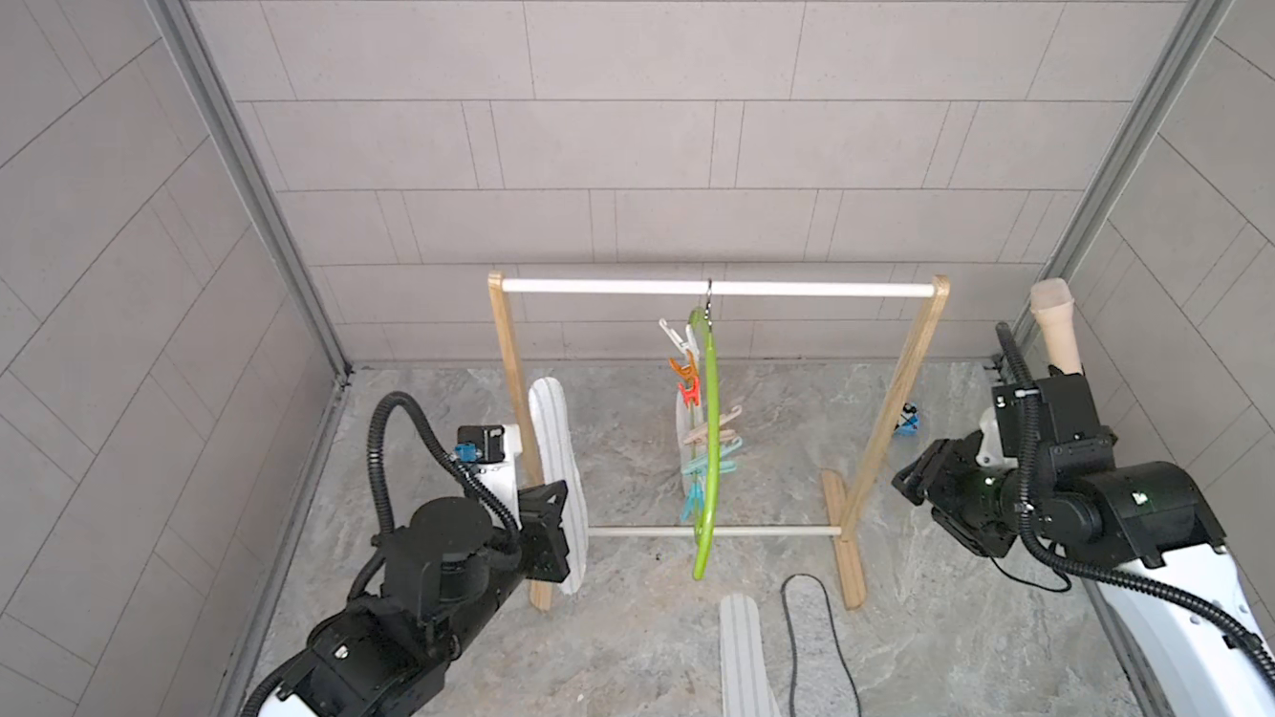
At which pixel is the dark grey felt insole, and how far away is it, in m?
(827, 701), 0.853 m
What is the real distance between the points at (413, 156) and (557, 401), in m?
0.534
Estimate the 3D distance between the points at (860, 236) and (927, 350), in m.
0.420
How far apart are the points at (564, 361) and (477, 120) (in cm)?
43.9
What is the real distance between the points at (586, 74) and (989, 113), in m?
0.534
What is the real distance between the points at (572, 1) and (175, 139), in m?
0.508
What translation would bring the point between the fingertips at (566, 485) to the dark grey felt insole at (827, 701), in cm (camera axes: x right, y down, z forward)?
29.7, 27.7, 17.0
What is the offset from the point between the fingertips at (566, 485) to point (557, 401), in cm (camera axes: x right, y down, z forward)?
-0.6, -8.1, -2.1
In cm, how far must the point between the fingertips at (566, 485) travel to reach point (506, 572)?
13.8
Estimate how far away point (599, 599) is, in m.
0.945
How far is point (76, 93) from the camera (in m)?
0.712
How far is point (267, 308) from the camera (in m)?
1.061
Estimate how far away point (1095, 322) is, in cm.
104.6
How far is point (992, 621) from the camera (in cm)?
92.7
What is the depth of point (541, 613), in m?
0.927
